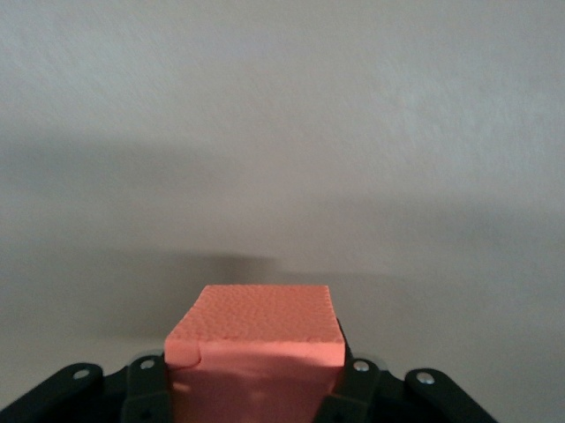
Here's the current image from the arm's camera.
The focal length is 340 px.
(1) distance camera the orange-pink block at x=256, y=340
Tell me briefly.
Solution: From where the picture was taken, the orange-pink block at x=256, y=340 is about 4.4 inches away.
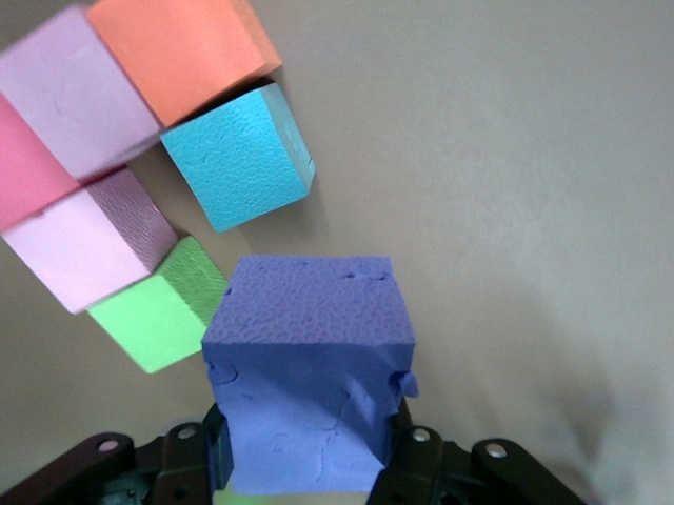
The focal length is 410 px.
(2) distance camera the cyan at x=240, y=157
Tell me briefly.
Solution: From where the picture was taken, the cyan at x=240, y=157 is about 8.3 inches away.
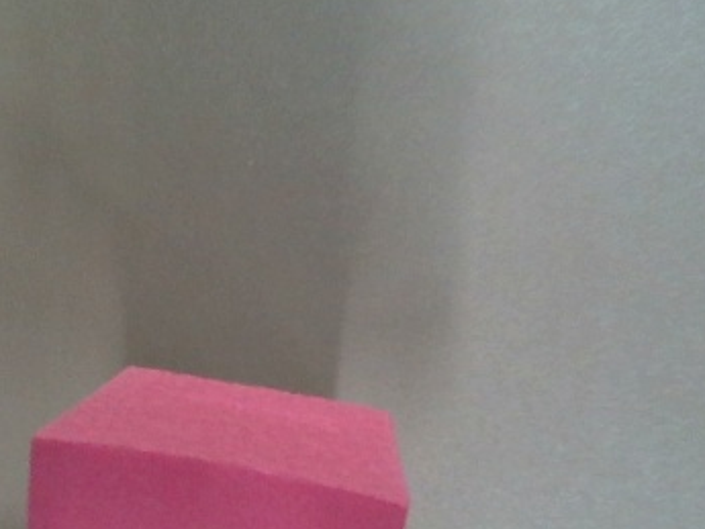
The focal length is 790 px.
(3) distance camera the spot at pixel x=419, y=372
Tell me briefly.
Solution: From where the picture was taken, the spot at pixel x=419, y=372 is about 9.1 inches away.
